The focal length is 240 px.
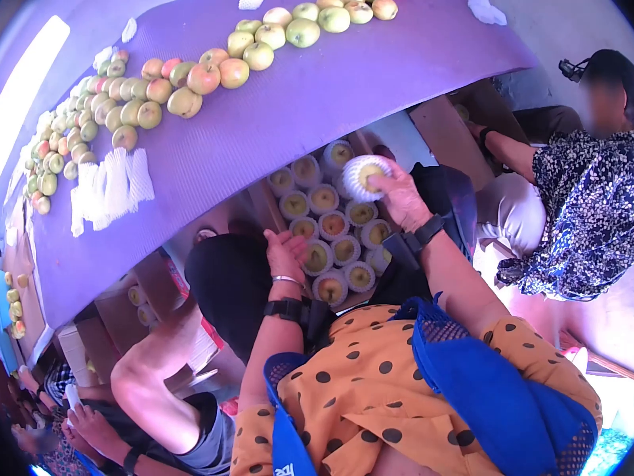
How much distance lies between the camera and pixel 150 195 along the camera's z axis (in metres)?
0.37

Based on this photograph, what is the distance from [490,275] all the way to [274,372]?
0.90 m

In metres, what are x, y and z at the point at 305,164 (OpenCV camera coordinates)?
(-0.033, -0.201, 0.645)

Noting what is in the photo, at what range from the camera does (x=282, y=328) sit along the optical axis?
0.35 meters

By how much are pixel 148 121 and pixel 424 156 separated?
33.59 inches

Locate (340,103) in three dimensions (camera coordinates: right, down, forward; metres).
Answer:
(0.041, -0.239, 0.385)

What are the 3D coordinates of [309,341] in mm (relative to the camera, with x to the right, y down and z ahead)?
(-13, 171, 379)

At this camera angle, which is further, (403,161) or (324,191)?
(403,161)

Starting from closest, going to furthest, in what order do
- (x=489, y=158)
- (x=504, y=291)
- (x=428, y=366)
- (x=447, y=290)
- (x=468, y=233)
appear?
(x=428, y=366), (x=447, y=290), (x=468, y=233), (x=489, y=158), (x=504, y=291)

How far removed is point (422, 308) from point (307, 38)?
1.665 ft

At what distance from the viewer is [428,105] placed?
604 millimetres

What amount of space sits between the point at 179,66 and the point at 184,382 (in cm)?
78.1

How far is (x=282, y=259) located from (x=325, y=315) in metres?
0.12

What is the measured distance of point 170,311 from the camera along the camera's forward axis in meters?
0.57

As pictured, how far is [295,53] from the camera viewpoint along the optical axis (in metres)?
0.40

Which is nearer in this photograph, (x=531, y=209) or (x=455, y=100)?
(x=531, y=209)

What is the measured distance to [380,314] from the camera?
36.8 centimetres

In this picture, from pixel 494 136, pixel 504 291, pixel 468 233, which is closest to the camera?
pixel 468 233

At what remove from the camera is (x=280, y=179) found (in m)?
0.65

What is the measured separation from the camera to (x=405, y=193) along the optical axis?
0.37 meters

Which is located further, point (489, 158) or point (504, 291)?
point (504, 291)

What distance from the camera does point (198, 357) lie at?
0.58 m

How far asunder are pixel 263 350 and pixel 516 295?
3.413 feet
